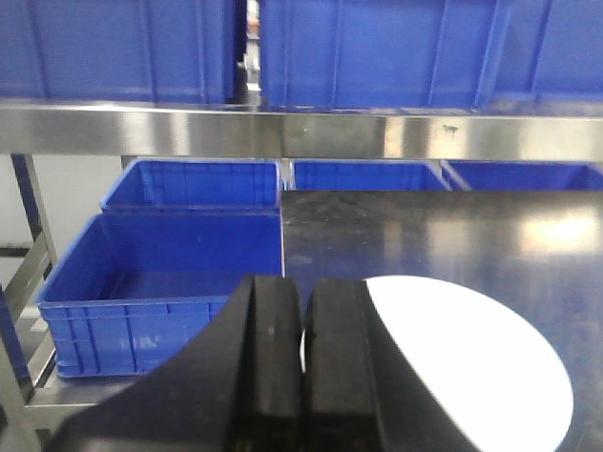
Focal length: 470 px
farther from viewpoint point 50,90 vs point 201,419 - point 50,90
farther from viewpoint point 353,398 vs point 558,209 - point 558,209
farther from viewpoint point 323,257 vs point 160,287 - point 160,287
